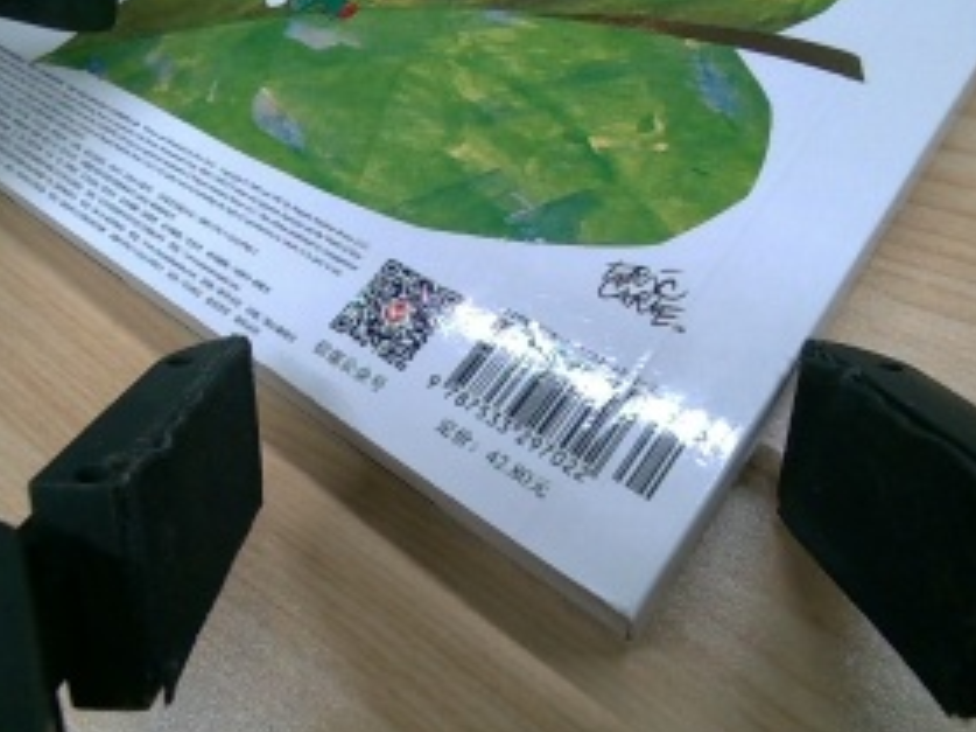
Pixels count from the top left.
With respect to the picture, does the book located at 505,169 head down or up to reach the barcode located at 557,394?
down

Find the QR code located at 400,309 in the image. Is the barcode located at 557,394 to the right or left of it?
right

Down or up in the picture: which way must the QR code located at 400,309 go to end up at the book located at 505,169?
up

Suppose the fingers open to 2.9 cm. Is the barcode located at 557,394 narrow enough to slip between them? Reply YES or NO.
YES.

